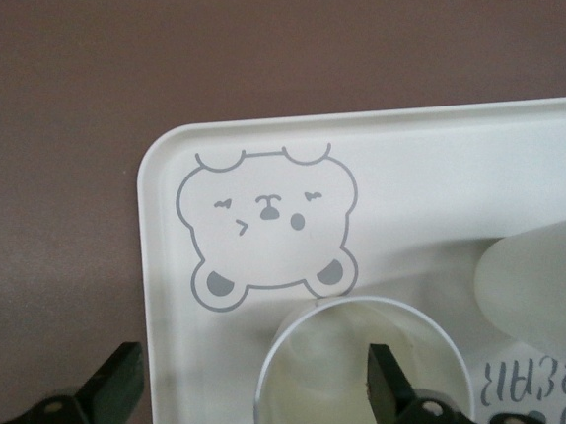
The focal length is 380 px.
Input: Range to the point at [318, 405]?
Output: Roughly 0.204 meters from the viewpoint.
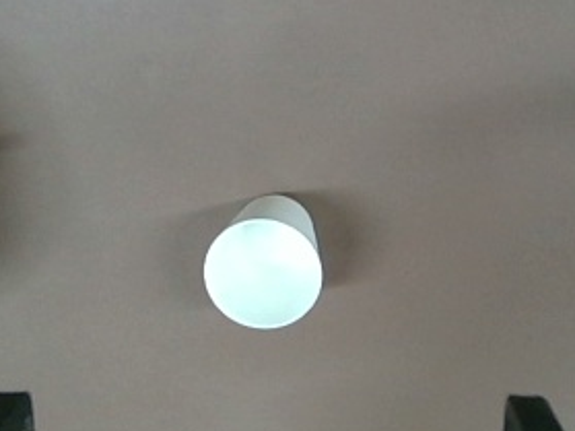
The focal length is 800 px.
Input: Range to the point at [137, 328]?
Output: Roughly 0.642 meters from the viewpoint.
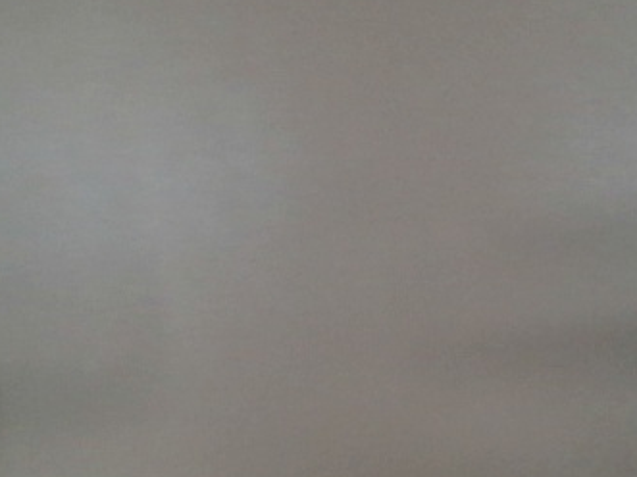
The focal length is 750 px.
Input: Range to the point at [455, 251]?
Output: Roughly 0.527 meters from the viewpoint.
